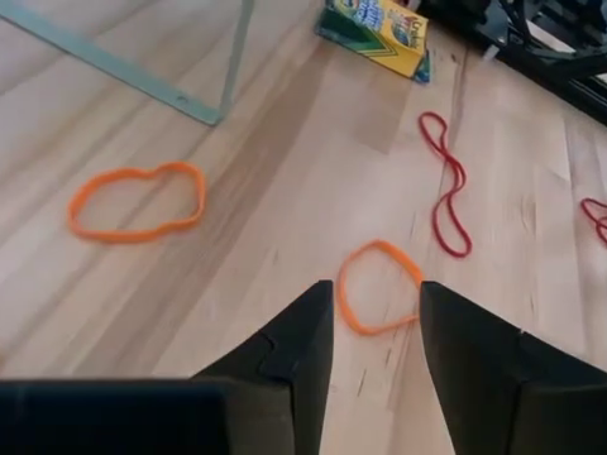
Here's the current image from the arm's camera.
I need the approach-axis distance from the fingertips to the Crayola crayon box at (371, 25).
Roughly 31.1 centimetres
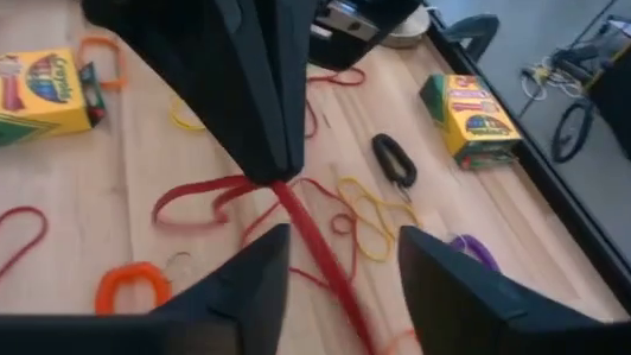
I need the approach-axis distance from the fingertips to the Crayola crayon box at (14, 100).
Roughly 18.8 centimetres
